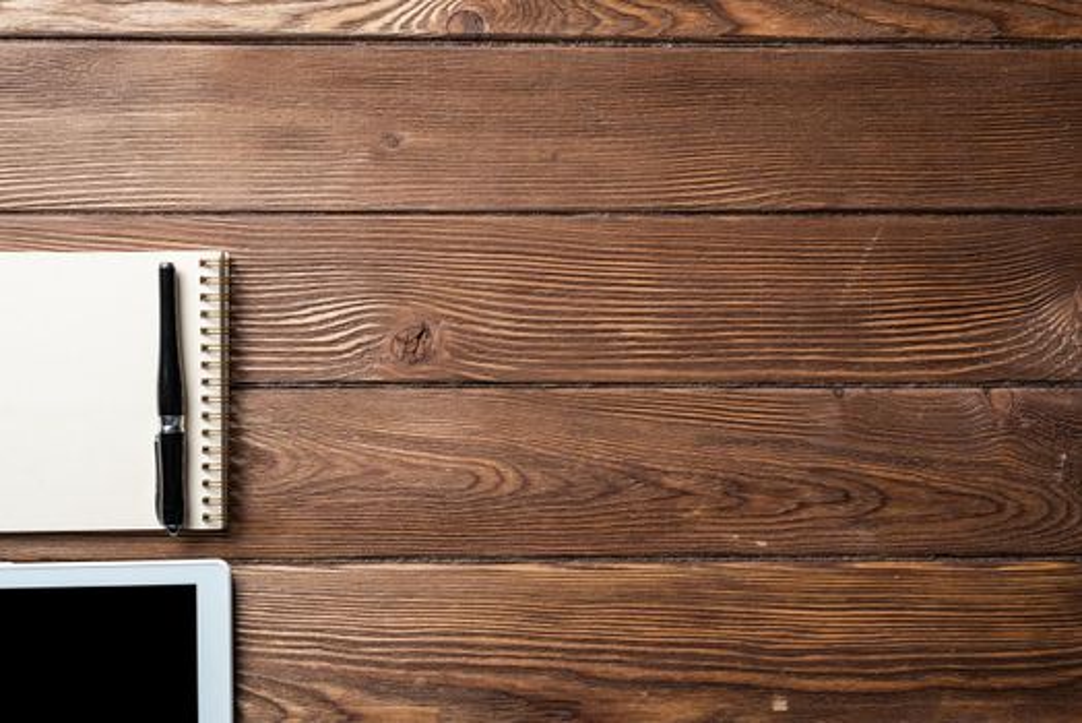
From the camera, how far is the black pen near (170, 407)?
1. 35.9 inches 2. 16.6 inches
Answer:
1.
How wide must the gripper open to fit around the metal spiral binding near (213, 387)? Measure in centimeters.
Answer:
1.4 centimeters
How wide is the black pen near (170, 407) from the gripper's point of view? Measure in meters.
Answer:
0.013 meters
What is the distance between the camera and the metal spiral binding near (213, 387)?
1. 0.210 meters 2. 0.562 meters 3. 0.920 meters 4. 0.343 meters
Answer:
3.
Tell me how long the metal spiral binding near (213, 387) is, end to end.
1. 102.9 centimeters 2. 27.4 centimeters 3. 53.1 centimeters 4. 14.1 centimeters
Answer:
4.
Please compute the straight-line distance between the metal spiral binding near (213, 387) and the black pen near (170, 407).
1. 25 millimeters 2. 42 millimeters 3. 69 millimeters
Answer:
1.
